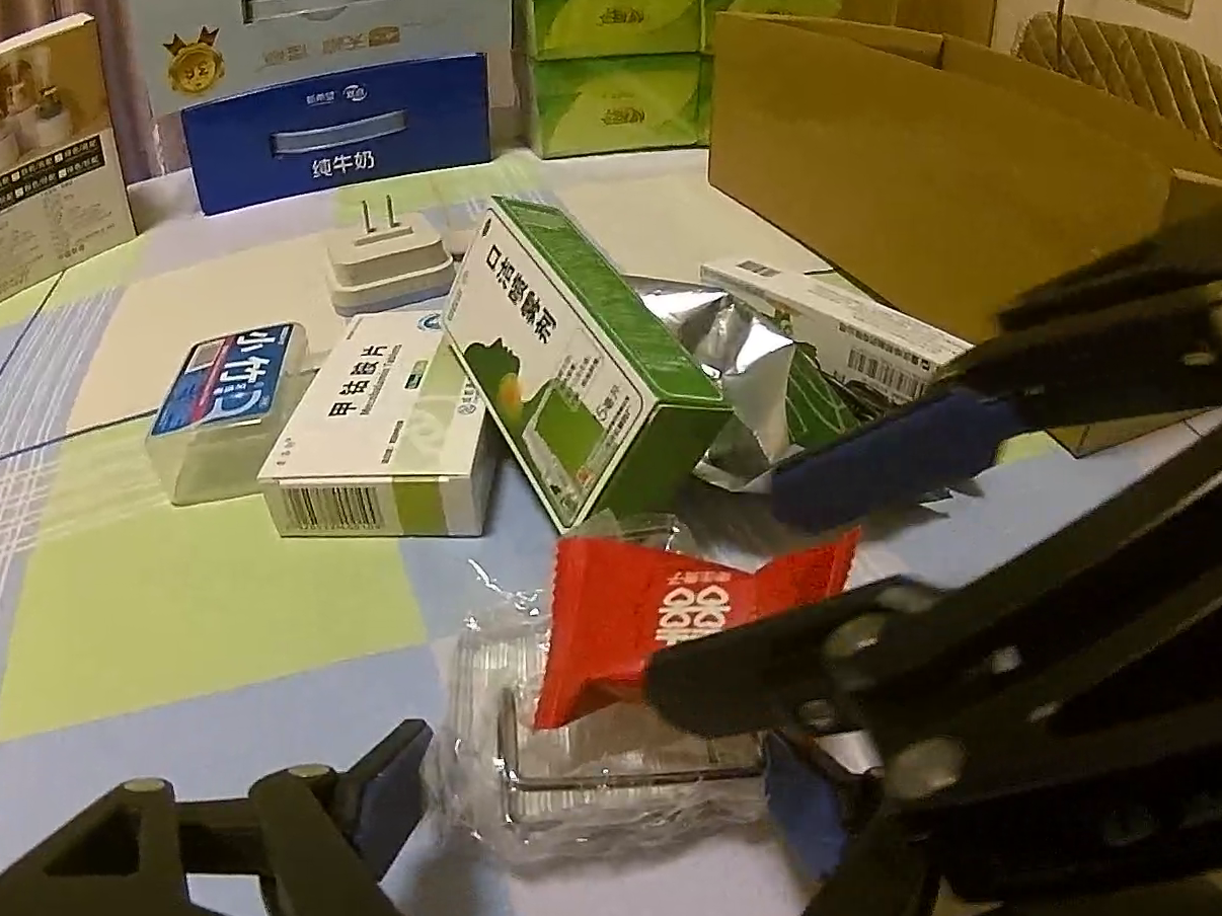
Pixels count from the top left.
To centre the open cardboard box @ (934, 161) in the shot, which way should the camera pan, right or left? right
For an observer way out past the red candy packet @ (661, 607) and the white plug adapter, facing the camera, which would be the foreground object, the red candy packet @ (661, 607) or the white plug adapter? the white plug adapter
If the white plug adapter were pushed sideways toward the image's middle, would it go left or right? right
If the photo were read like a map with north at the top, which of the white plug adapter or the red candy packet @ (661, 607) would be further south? the red candy packet
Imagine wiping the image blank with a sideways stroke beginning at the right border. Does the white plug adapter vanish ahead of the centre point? no
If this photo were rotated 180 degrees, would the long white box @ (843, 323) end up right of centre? no
